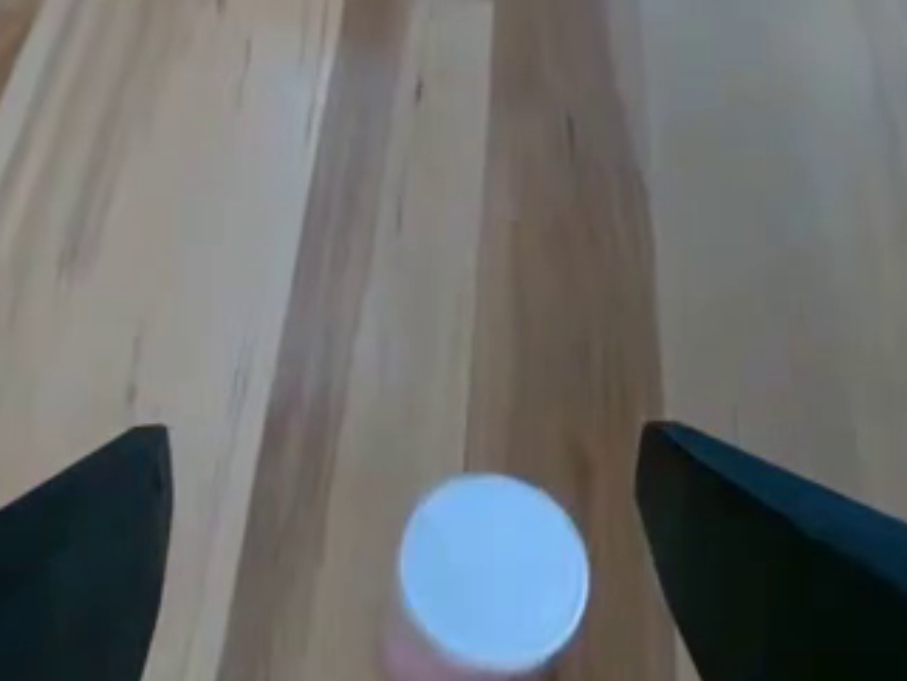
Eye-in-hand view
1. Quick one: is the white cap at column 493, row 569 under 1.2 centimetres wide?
No
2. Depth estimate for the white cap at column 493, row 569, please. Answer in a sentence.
From where the picture was taken, the white cap at column 493, row 569 is about 4.9 inches away.
